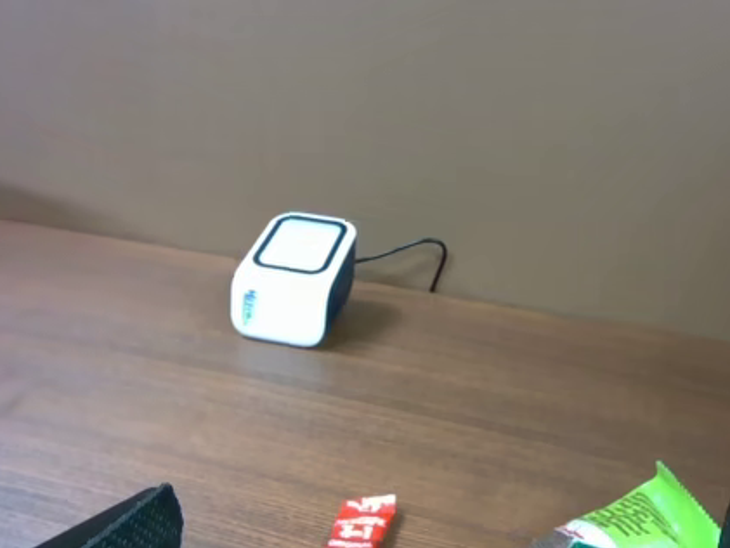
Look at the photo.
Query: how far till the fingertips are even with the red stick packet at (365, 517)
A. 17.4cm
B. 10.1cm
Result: A.
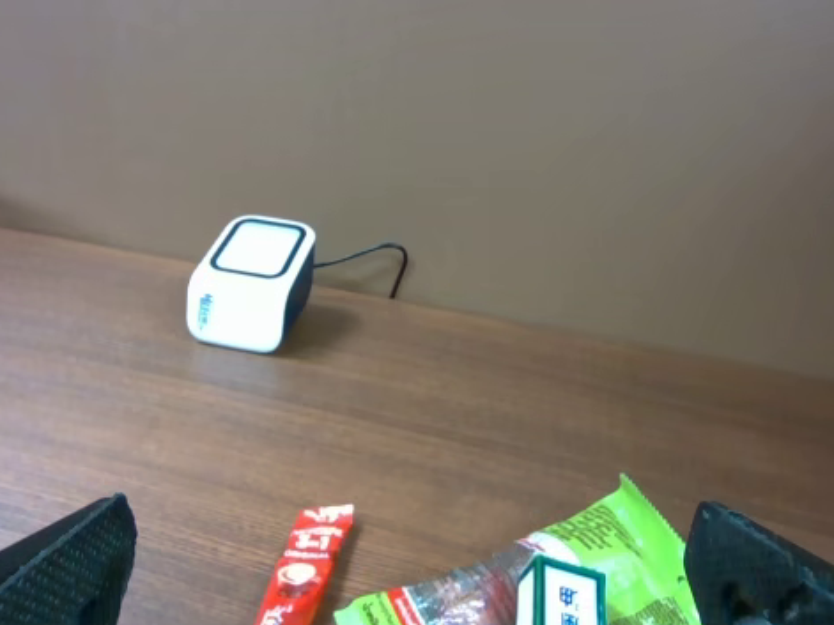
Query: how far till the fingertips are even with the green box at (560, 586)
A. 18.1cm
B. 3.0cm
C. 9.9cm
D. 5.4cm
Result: C.
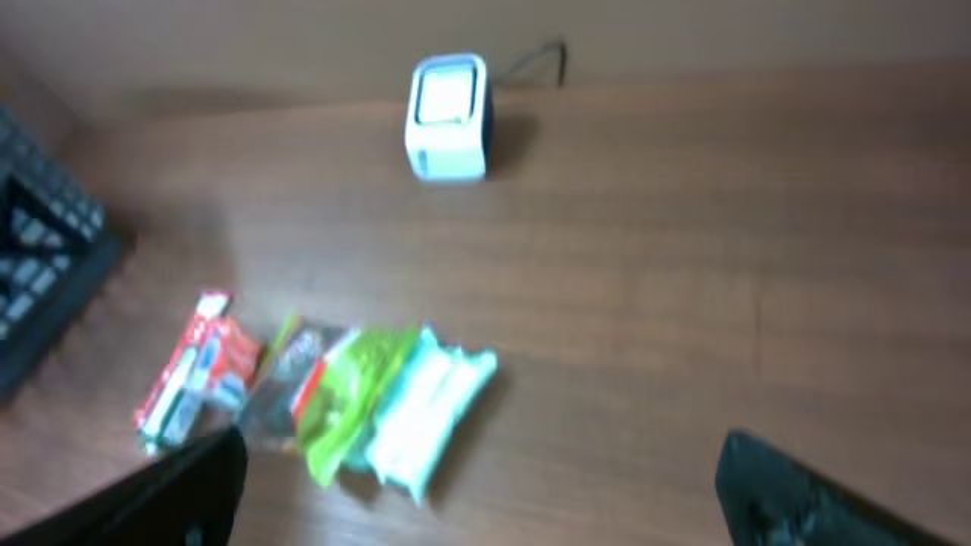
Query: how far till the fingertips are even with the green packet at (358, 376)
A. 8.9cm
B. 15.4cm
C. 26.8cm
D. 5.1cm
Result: C.
